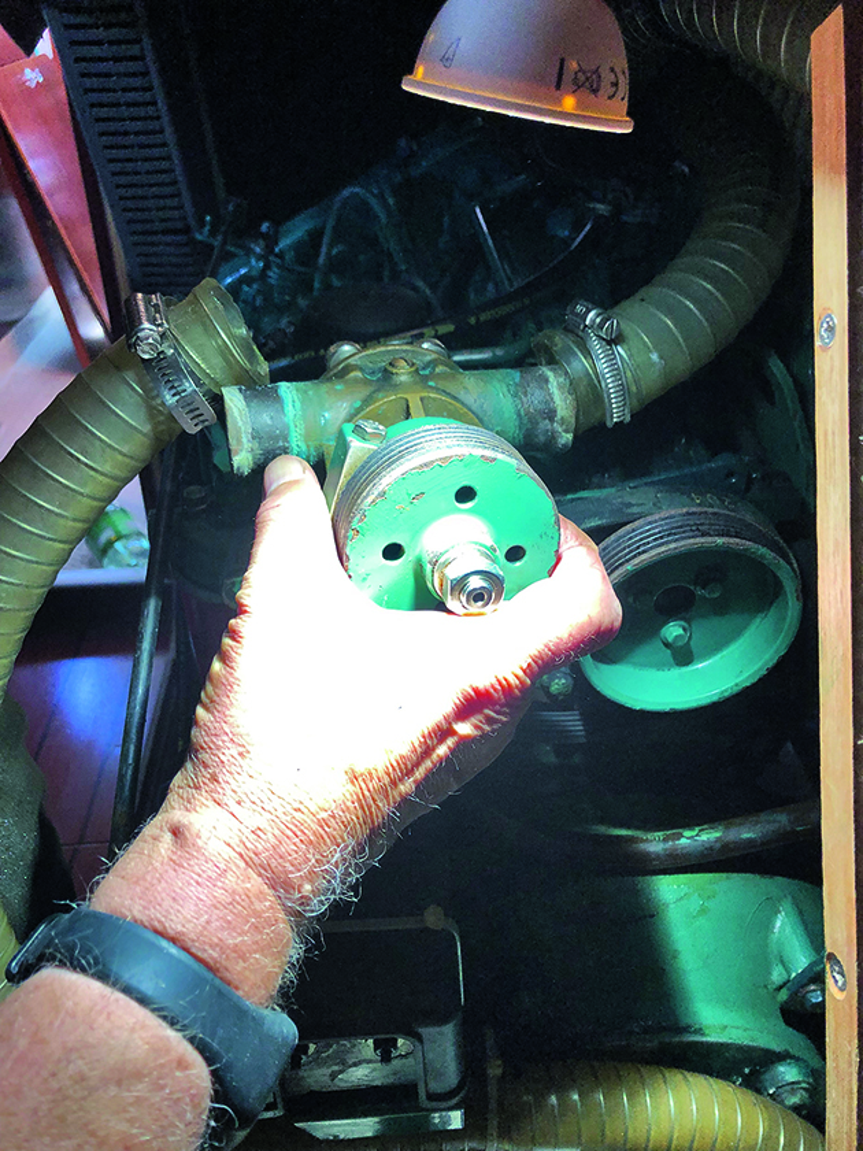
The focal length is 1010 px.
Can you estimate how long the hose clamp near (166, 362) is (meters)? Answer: roughly 0.050 m
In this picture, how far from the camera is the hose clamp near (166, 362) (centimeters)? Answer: roughly 33.2 cm
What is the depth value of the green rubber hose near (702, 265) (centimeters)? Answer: roughly 38.0 cm
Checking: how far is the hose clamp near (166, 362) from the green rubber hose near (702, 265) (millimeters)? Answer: roughly 201 mm
